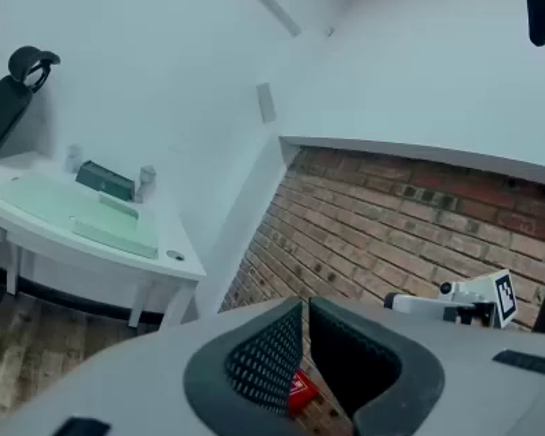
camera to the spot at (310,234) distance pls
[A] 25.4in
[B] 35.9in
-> B
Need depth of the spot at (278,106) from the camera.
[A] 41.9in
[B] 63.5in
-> A
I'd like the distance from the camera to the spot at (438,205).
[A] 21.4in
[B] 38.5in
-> A
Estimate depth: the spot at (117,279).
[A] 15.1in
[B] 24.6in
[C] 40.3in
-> C
